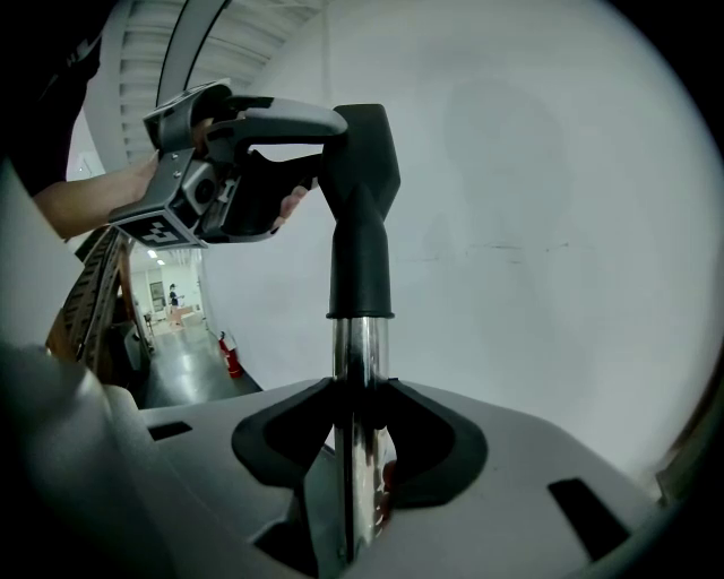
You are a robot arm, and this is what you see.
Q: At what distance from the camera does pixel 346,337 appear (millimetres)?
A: 95 mm.
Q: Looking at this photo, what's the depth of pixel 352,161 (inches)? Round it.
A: 4 in.
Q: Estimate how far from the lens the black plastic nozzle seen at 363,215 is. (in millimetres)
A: 103 mm.
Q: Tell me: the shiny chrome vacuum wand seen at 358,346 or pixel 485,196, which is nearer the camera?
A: The shiny chrome vacuum wand seen at 358,346.
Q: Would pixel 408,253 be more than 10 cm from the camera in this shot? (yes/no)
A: Yes.
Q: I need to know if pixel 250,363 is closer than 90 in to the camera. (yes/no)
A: Yes.
